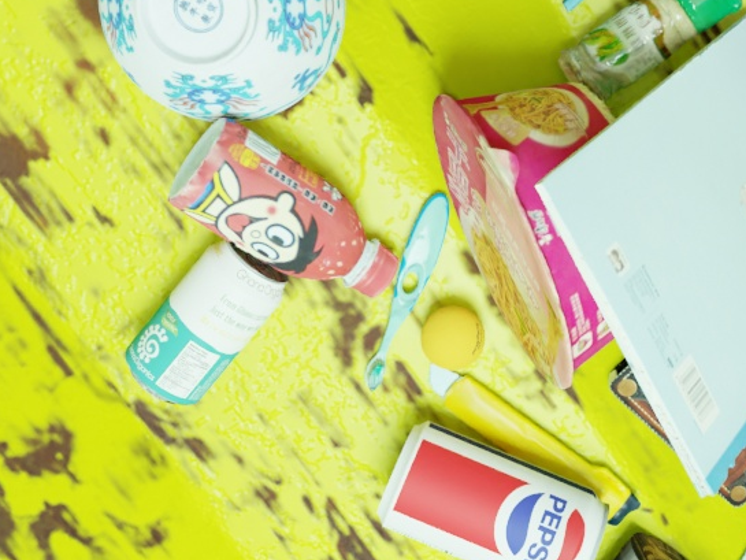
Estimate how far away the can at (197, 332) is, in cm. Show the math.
Opposite edges: (257, 260), (149, 393)
True size ≈ 10.4 cm
Apparent size = √((257 − 149)² + (393 − 260)²) = 171 px
Focal length ≈ 1260 px
Depth = focal length × true size ÷ apparent size = 1260 × 10.4 ÷ 171 = 76.6 cm
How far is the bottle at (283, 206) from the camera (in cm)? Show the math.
Opposite edges: (189, 152), (389, 286)
True size ≈ 14.3 cm
Apparent size = √((389 − 189)² + (286 − 152)²) = 241 px
Depth = focal length × true size ÷ apparent size = 1260 × 14.3 ÷ 241 = 74.8 cm
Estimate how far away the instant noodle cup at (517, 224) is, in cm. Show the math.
Opposite edges: (527, 89), (560, 388)
True size ≈ 17.0 cm
Apparent size = √((560 − 527)² + (388 − 89)²) = 301 px
Depth = focal length × true size ÷ apparent size = 1260 × 17.0 ÷ 301 = 71.2 cm
